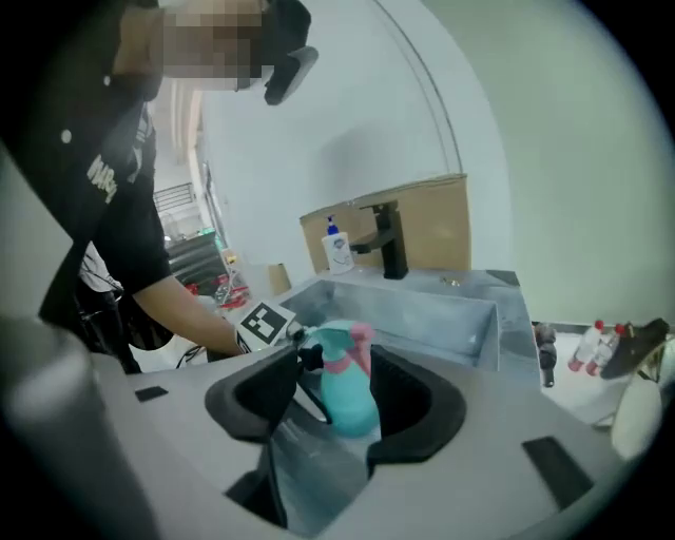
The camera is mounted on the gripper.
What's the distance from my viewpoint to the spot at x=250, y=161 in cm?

85 cm

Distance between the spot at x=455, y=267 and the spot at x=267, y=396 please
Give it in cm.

42 cm

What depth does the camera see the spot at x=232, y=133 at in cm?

91 cm

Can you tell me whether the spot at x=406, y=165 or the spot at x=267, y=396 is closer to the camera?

the spot at x=267, y=396

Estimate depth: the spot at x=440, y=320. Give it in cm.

27 cm

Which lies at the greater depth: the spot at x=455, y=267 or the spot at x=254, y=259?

the spot at x=254, y=259

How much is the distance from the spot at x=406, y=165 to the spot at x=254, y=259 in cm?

147 cm

